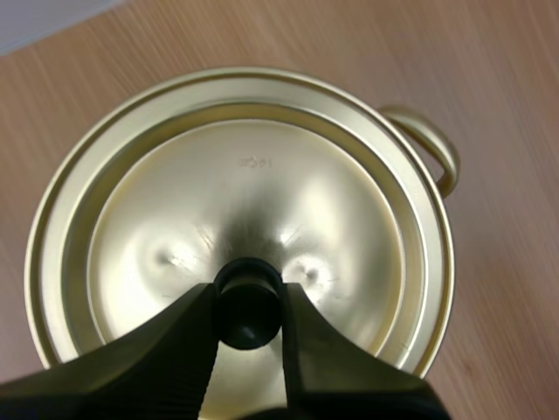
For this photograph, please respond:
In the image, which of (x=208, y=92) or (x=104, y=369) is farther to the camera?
(x=208, y=92)

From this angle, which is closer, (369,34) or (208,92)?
(208,92)

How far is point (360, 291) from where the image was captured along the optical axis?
0.142 m

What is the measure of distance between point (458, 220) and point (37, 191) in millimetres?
286

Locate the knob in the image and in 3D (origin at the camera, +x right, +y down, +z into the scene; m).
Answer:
[249, 290], at (-0.012, 0.027, 0.113)

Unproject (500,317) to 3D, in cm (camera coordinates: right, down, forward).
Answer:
(15.8, 7.9, 24.7)

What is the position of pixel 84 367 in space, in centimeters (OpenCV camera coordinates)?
(-3.9, 3.1, 6.5)

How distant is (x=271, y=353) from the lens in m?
0.137

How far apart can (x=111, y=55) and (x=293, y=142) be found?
15.7 centimetres

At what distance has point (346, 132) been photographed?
0.436 feet

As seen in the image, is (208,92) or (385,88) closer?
(208,92)

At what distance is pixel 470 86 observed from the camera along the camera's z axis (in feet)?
0.774

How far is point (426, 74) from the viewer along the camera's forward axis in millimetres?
233

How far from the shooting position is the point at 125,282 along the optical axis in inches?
5.38

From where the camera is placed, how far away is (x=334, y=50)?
22.7cm

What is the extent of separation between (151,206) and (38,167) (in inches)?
5.38

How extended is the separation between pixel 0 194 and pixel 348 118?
227 mm

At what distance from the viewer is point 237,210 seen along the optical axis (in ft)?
0.451
